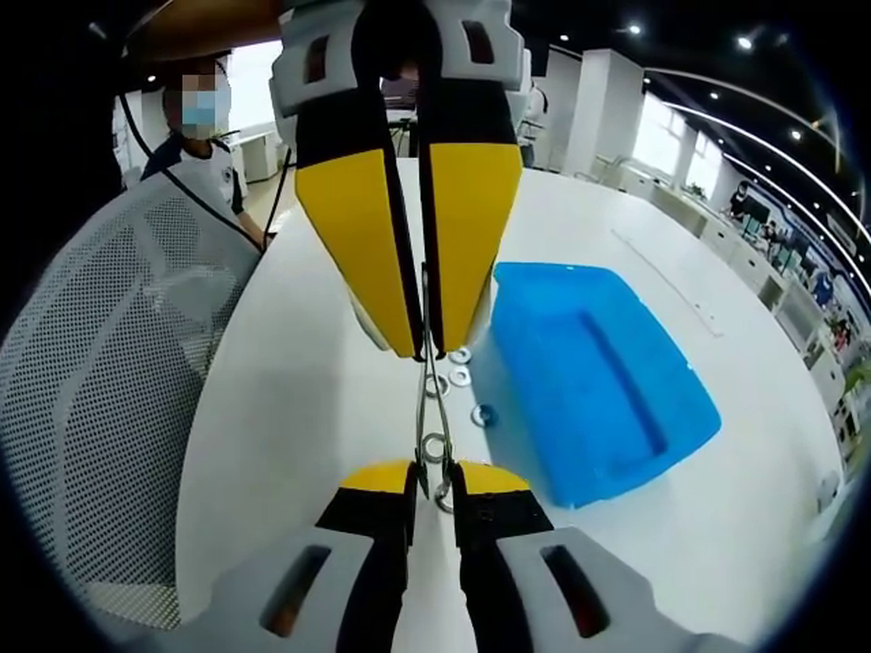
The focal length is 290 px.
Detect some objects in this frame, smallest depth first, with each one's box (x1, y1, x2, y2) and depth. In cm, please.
- metal washer: [471, 404, 495, 429]; 17.1 cm
- blue plastic tray: [491, 263, 721, 507]; 17.9 cm
- metal washer: [449, 366, 472, 388]; 19.1 cm
- metal washer: [449, 347, 472, 365]; 20.6 cm

